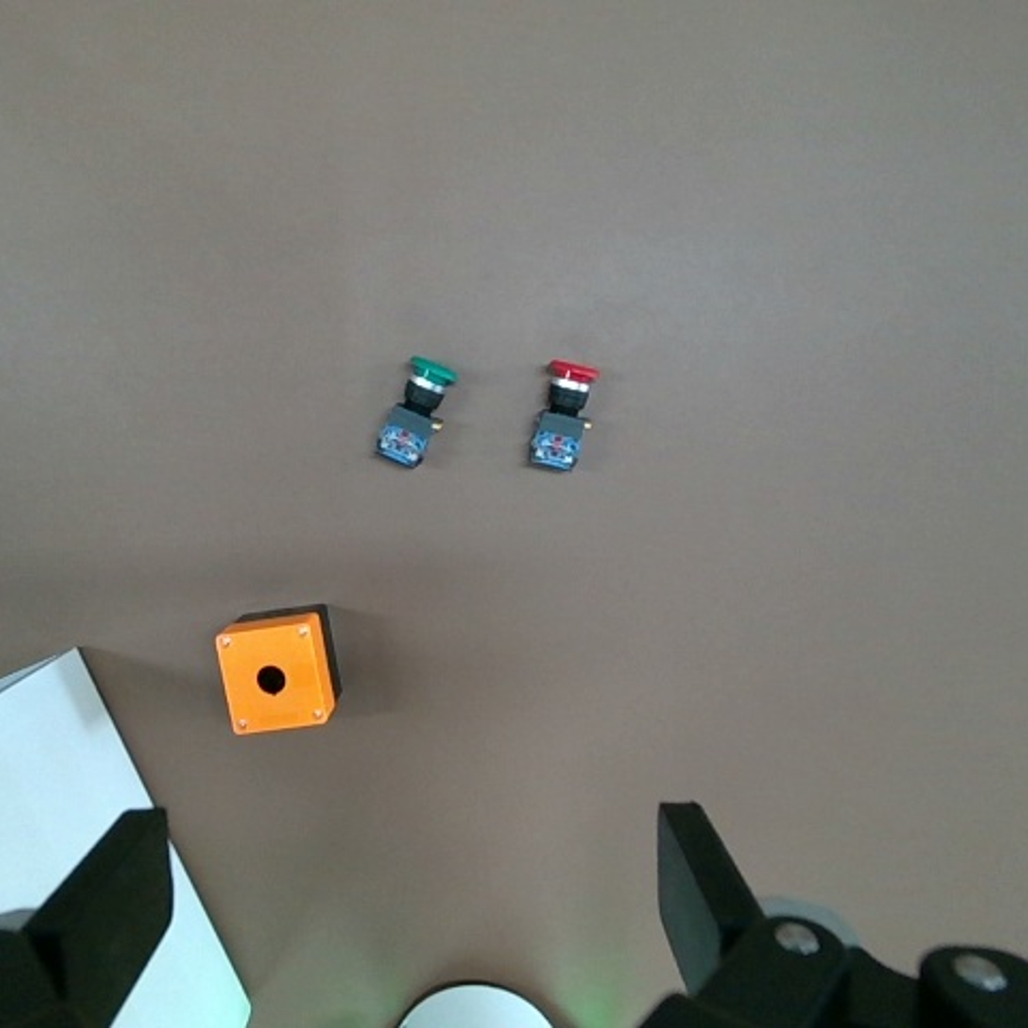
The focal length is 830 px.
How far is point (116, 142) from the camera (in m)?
0.62
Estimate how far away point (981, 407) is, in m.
0.63
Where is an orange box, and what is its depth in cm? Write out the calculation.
Position in the image: (277, 658)
Edges: (270, 611), (287, 727)
Size in pixels = √((287 - 270)² + (727 - 611)²) = 117 px
True size ≈ 8.9 cm
Distance = focal length · true size / size in pixels = 830 · 8.9 / 117 = 63.1 cm
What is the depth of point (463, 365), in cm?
63.9
